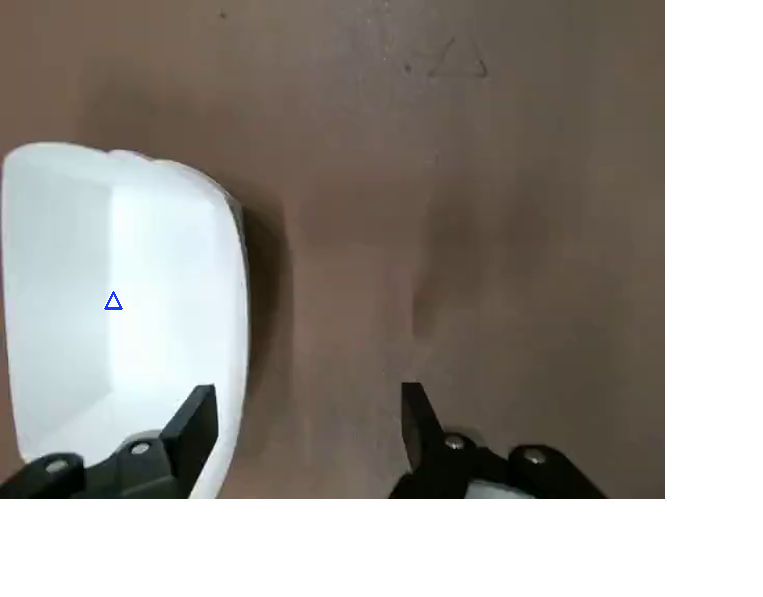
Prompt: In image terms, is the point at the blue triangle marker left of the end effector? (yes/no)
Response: yes

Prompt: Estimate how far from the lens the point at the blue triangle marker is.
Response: around 20.3 centimeters

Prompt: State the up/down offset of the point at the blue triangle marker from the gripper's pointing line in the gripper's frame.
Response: up: 2.4 centimeters

